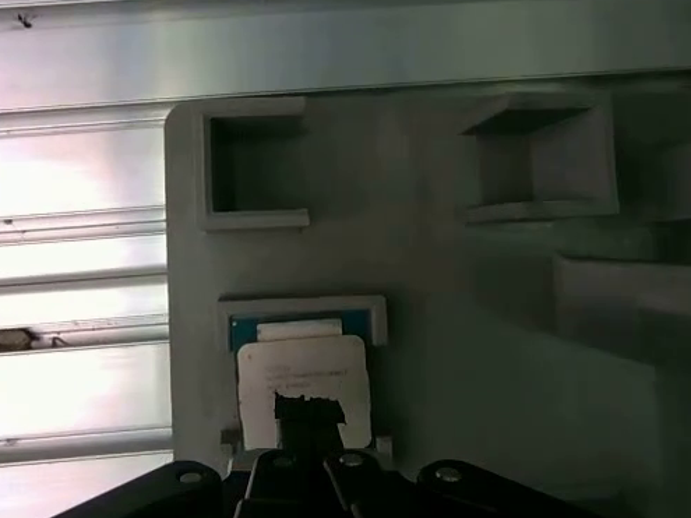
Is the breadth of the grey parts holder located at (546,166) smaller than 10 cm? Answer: Yes.
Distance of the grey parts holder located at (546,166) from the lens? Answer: Around 19.3 cm.
